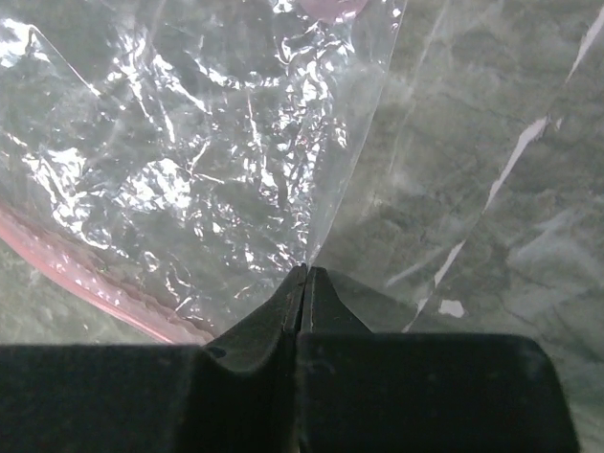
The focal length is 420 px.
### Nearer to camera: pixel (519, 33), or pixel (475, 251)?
pixel (519, 33)

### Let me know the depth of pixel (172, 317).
20.4 centimetres

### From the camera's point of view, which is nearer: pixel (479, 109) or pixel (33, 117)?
pixel (479, 109)

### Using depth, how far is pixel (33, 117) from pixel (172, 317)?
11.9 centimetres

